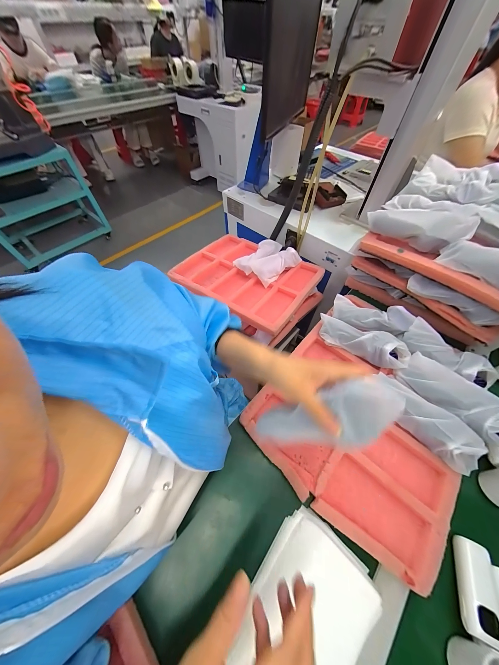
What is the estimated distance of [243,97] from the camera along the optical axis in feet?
5.509

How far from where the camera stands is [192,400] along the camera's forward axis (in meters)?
0.244

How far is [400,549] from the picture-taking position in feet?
0.990

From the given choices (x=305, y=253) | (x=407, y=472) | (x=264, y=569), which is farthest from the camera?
(x=305, y=253)

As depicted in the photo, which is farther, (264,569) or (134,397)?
(264,569)

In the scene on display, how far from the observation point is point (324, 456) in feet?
1.220

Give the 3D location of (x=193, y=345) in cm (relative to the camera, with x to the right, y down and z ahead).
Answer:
(-6.3, 1.4, 23.8)

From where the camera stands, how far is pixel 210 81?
1.827 metres

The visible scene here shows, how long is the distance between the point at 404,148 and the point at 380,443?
77.5 centimetres

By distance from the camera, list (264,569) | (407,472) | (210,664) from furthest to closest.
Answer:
(407,472)
(264,569)
(210,664)

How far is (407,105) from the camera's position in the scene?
0.527 metres

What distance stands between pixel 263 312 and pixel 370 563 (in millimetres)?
514

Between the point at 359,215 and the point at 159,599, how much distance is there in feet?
3.372

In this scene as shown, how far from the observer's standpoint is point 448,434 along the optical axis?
1.100 feet

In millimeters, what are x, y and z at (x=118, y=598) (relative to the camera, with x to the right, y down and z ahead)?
(-134, 272, 215)

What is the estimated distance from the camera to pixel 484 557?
0.300 meters

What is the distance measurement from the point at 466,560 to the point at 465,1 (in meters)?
0.927

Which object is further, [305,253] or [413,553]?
[305,253]

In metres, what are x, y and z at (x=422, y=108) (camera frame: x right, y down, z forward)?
(0.429, -0.556, 0.520)

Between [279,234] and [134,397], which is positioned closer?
[134,397]

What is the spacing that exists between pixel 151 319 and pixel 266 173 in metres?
1.009

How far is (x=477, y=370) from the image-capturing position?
39.1 centimetres

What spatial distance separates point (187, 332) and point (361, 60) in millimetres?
682
